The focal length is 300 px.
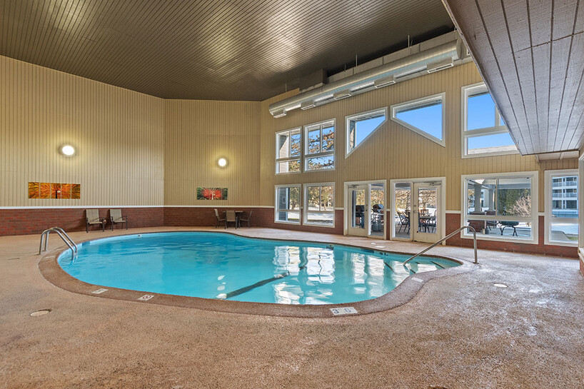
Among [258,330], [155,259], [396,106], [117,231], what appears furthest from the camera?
[117,231]

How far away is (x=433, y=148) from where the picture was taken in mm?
7435

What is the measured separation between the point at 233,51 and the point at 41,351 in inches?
305

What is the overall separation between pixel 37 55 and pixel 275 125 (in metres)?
7.27

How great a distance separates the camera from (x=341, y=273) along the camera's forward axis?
17.5 ft

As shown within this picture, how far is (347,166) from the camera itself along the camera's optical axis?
934 centimetres

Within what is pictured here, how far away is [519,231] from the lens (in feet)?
20.7

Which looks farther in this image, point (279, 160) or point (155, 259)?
point (279, 160)

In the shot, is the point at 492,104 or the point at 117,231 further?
the point at 117,231

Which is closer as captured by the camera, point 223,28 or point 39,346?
point 39,346

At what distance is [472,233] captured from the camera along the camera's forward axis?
692 cm

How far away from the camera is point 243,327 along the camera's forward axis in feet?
7.94

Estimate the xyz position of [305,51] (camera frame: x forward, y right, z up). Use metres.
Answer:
(7.94, 0.38, 3.86)

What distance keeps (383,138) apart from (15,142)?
1058 centimetres

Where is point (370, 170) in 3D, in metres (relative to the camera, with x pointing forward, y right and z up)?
(8.72, 2.34, 0.72)

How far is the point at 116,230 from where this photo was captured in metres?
10.5

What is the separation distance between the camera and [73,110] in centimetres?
975

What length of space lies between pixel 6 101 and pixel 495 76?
1164 centimetres

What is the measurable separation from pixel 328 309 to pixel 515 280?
2.90 metres

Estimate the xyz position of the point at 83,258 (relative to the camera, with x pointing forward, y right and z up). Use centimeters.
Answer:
(649, -450, -138)

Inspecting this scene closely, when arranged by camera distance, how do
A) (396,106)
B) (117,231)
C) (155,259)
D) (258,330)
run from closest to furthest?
(258,330) < (155,259) < (396,106) < (117,231)

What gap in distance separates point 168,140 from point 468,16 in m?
12.0

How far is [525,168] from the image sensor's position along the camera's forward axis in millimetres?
6157
